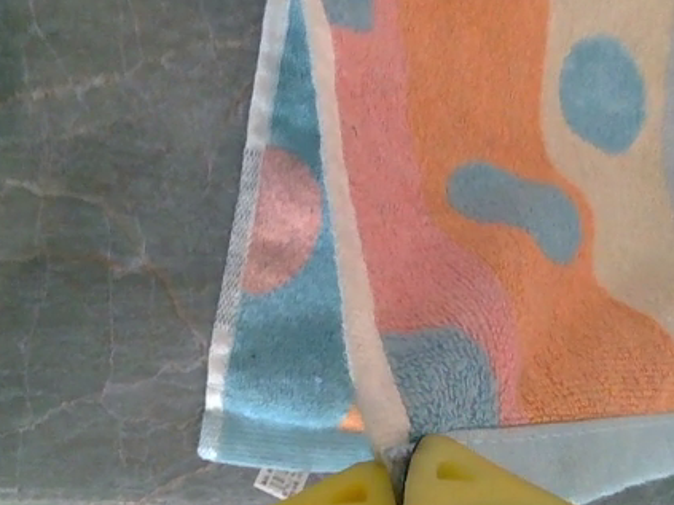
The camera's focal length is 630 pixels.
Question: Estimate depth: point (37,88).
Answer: It's roughly 17.7cm from the lens.

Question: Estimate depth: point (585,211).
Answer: It's roughly 22.1cm from the lens.

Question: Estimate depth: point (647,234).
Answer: It's roughly 23.0cm from the lens.

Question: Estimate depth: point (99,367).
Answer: It's roughly 19.2cm from the lens.

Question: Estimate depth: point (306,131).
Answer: It's roughly 20.0cm from the lens.

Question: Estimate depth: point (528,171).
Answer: It's roughly 21.4cm from the lens.

